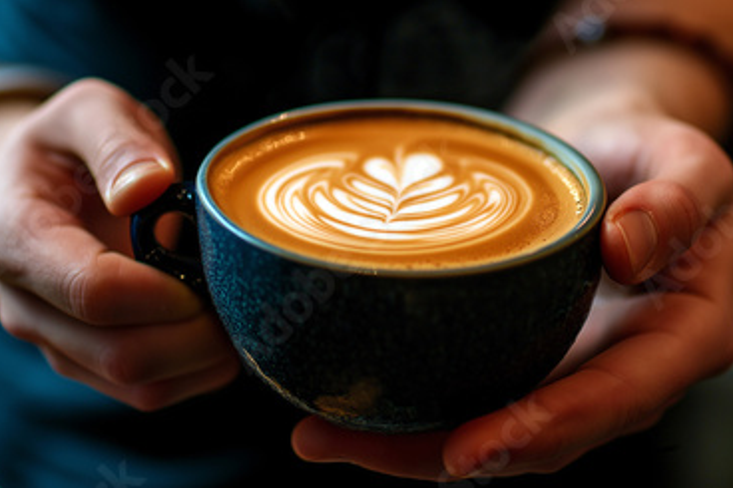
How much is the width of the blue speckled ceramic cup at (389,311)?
109 millimeters

